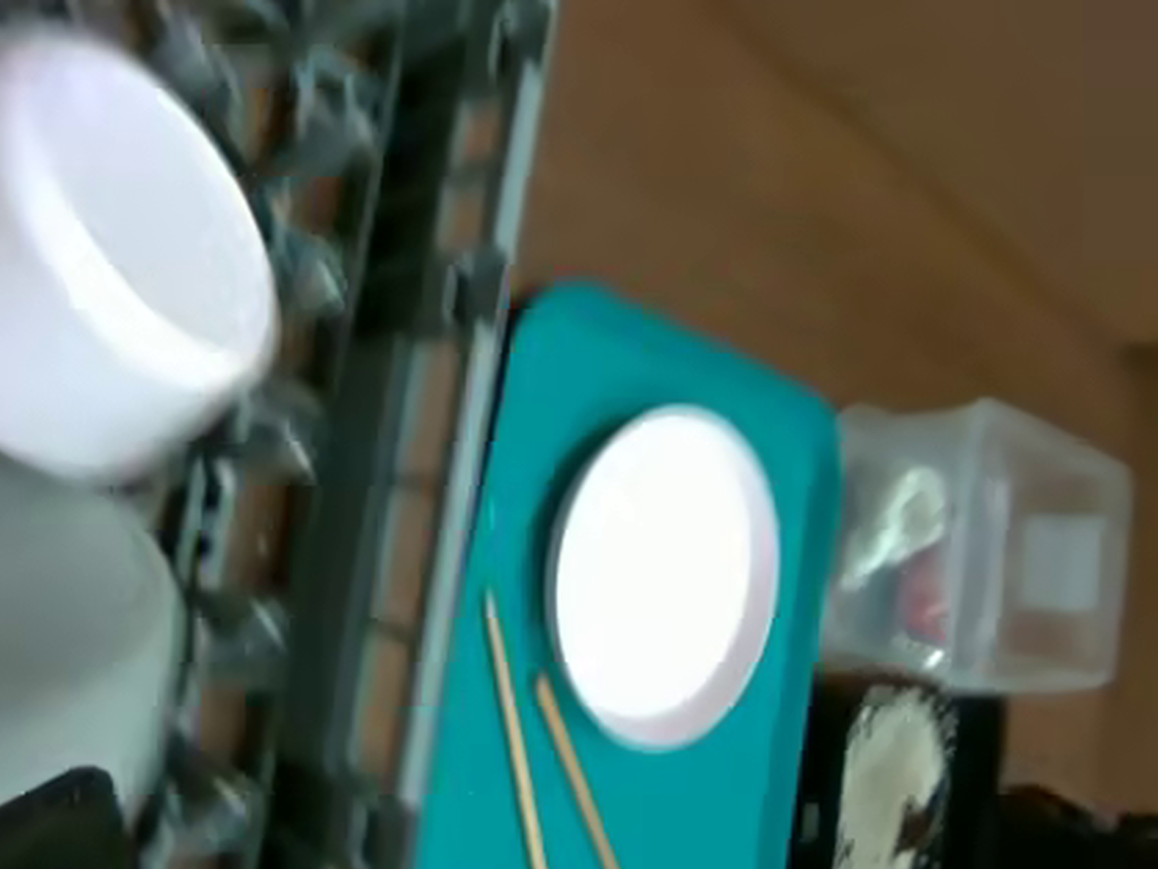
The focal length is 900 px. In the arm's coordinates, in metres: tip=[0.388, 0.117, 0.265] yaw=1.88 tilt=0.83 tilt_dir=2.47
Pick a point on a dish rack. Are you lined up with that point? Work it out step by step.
Dish rack: pixel (368, 97)
Spot straight below the gripper: (95, 614)
Gap right in the picture: about 0.126 m
Gap up in the picture: about 0.185 m
Picture right, in the arm's axes = (cos(yaw), sin(yaw)) = (cos(1.88), sin(1.88)) = (-0.304, 0.953)
Picture up, in the arm's axes = (-sin(yaw), cos(yaw)) = (-0.953, -0.304)
Move = gap right * picture right + gap up * picture up = 0.126 * (-0.304, 0.953) + 0.185 * (-0.953, -0.304) = (-0.215, 0.064) m
Goal = tip + move = (0.388, 0.117) + (-0.215, 0.064) = (0.173, 0.181) m
Distance to move = sqrt((-0.215)^2 + 0.064^2) = 0.224 m
Lined up (within 0.02 m)? 0.224 >= 0.02, so no
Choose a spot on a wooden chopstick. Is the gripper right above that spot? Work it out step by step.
Wooden chopstick: pixel (494, 638)
Spot straight below the gripper: (95, 614)
Gap right in the picture: about 0.208 m
Gap up in the picture: about -0.046 m
Picture right, in the arm's axes = (cos(yaw), sin(yaw)) = (cos(1.88), sin(1.88)) = (-0.304, 0.953)
Picture up, in the arm's axes = (-sin(yaw), cos(yaw)) = (-0.953, -0.304)
Move = gap right * picture right + gap up * picture up = 0.208 * (-0.304, 0.953) + (-0.046) * (-0.953, -0.304) = (-0.019, 0.212) m
Goal = tip + move = (0.388, 0.117) + (-0.019, 0.212) = (0.369, 0.329) m
Distance to move = sqrt((-0.019)^2 + 0.212^2) = 0.213 m
Lined up (within 0.02 m)? 0.213 >= 0.02, so no
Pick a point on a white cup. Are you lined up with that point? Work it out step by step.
White cup: pixel (31, 216)
Spot straight below the gripper: (95, 614)
Gap right in the picture: about -0.016 m
Gap up in the picture: about 0.090 m
Picture right, in the arm's axes = (cos(yaw), sin(yaw)) = (cos(1.88), sin(1.88)) = (-0.304, 0.953)
Picture up, in the arm's axes = (-sin(yaw), cos(yaw)) = (-0.953, -0.304)
Move = gap right * picture right + gap up * picture up = -0.016 * (-0.304, 0.953) + 0.090 * (-0.953, -0.304) = (-0.081, -0.043) m
Goal = tip + move = (0.388, 0.117) + (-0.081, -0.043) = (0.307, 0.074) m
Distance to move = sqrt((-0.081)^2 + (-0.043)^2) = 0.092 m
Lined up (within 0.02 m)? 0.092 >= 0.02, so no
